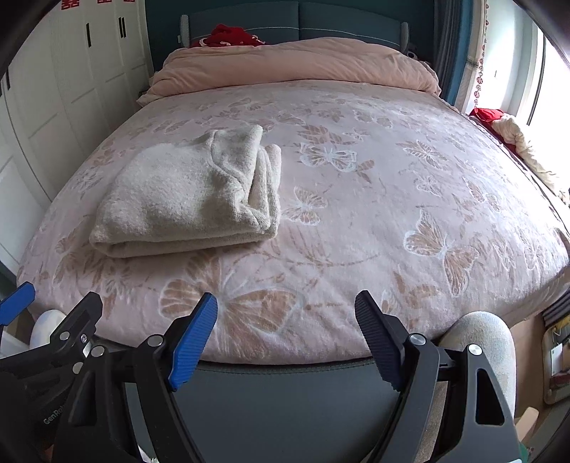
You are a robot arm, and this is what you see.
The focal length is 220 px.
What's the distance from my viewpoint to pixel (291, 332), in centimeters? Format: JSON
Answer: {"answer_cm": 20.7}
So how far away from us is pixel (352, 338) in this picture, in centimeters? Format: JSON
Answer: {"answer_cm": 20.5}
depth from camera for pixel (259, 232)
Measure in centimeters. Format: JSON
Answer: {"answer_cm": 22.3}
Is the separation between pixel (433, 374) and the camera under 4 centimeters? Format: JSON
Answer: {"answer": false}
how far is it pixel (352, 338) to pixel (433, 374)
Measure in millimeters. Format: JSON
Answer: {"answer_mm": 166}
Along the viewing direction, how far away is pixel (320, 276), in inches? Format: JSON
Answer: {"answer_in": 9.4}
